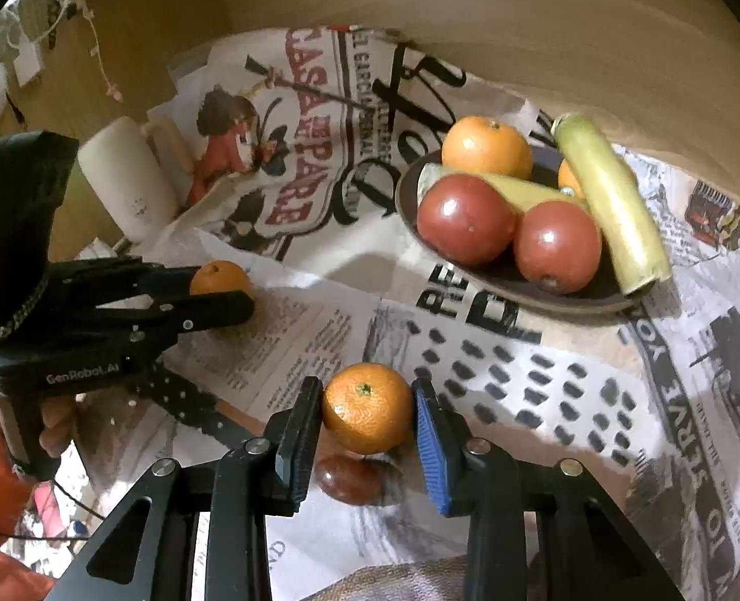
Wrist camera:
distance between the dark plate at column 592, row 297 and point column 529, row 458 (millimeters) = 85
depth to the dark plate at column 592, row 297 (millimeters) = 131
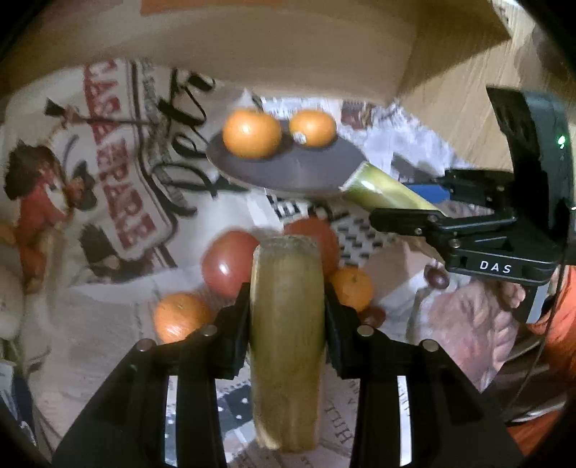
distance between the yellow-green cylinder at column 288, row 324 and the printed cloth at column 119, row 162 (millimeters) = 237
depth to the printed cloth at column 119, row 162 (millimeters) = 181
